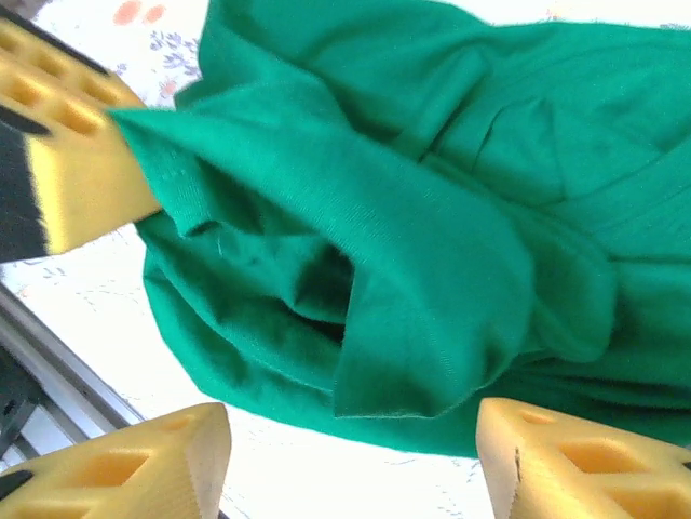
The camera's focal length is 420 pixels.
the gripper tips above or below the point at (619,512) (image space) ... above
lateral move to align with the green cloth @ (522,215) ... 75mm to the right
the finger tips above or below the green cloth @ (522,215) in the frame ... below
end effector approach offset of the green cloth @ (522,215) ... 103mm
